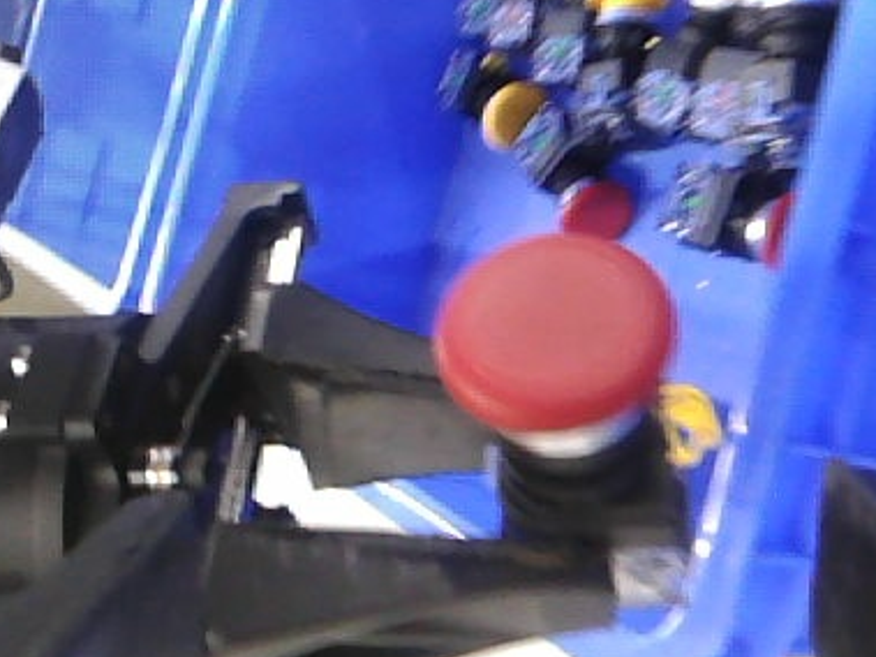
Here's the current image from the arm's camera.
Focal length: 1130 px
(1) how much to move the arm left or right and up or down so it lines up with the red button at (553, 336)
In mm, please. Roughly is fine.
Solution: right: 8 millimetres; up: 1 millimetre
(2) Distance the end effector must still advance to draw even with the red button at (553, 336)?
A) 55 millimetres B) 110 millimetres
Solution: A
